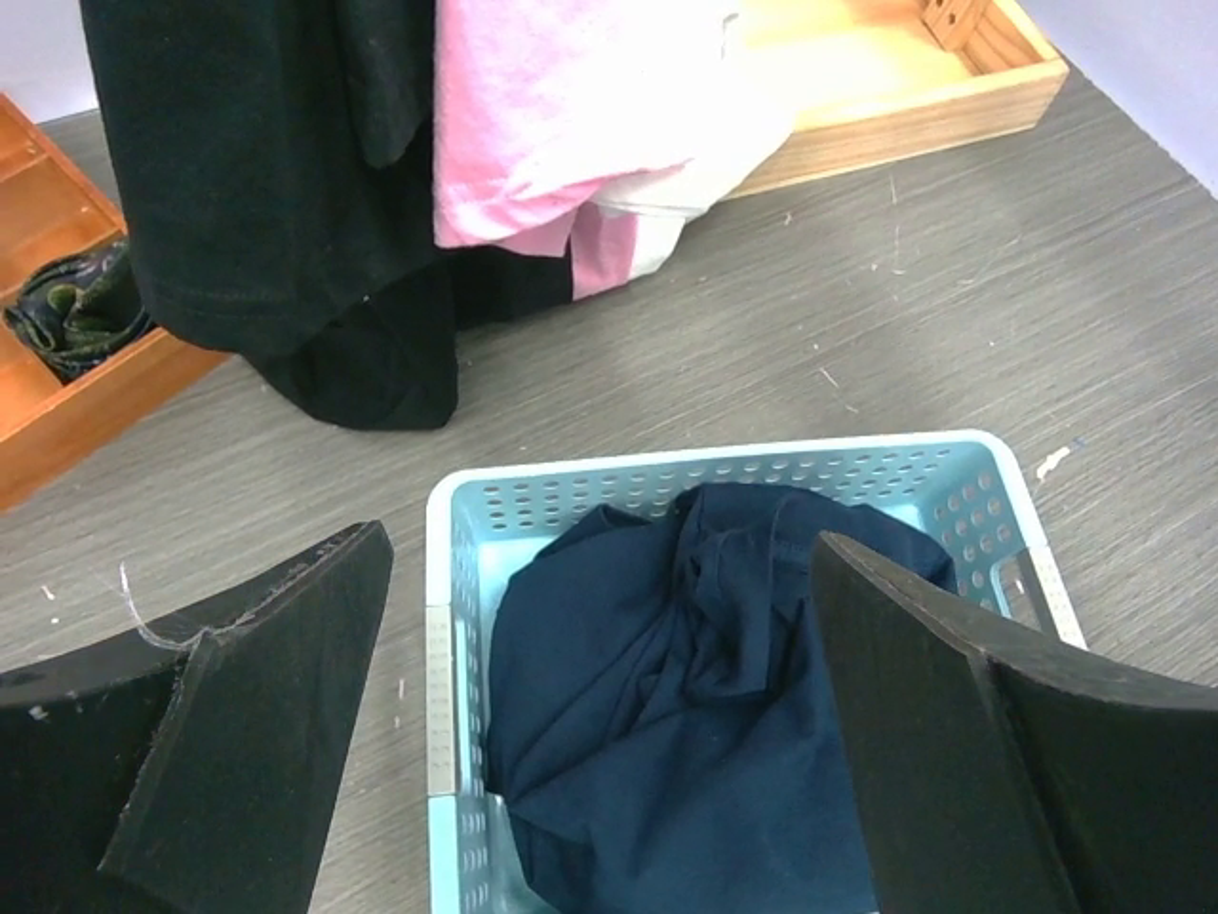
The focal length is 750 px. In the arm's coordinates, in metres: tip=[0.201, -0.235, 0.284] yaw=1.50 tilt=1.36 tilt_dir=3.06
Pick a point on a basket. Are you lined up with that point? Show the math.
Basket: at (954, 484)
Spot straight below the gripper: (577, 709)
Gap right in the picture ≈ 0.205 m
Gap up in the picture ≈ 0.124 m
Picture right, in the arm's axes = (cos(yaw), sin(yaw)) = (cos(1.50), sin(1.50)) = (0.071, 0.997)
Picture up, in the arm's axes = (-sin(yaw), cos(yaw)) = (-0.997, 0.071)
Move = gap right × picture right + gap up × picture up = 0.205 × (0.071, 0.997) + 0.124 × (-0.997, 0.071) = (-0.109, 0.213) m
Goal = tip + move = (0.201, -0.235) + (-0.109, 0.213) = (0.092, -0.022) m
Length of the move = √((-0.109)² + 0.213²) = 0.239 m
Lined up (within 0.02 m)? 0.239 ≥ 0.02, so no
